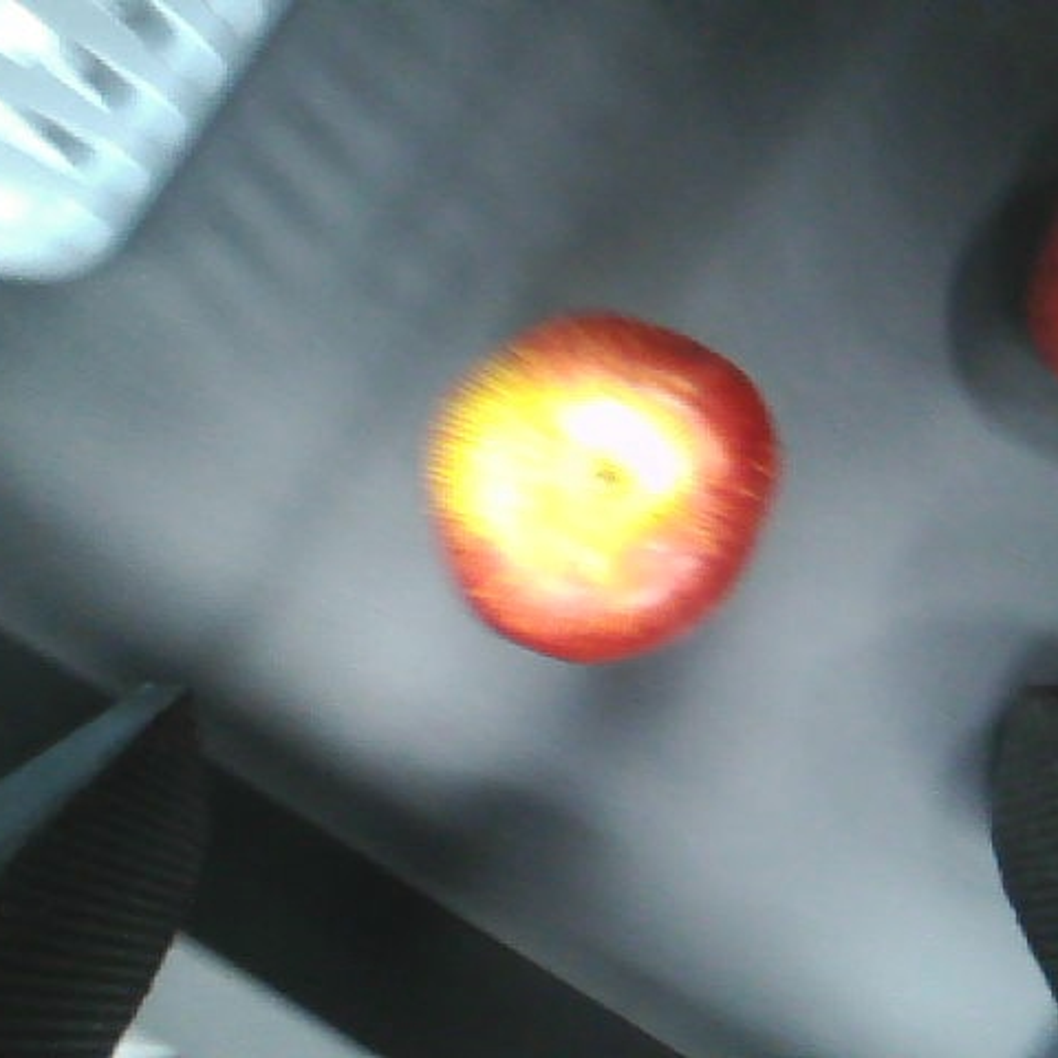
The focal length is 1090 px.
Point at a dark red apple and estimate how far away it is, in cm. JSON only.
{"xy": [607, 457], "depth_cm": 21.5}
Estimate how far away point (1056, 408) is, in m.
0.291
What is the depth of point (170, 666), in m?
0.293
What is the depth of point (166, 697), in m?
0.112
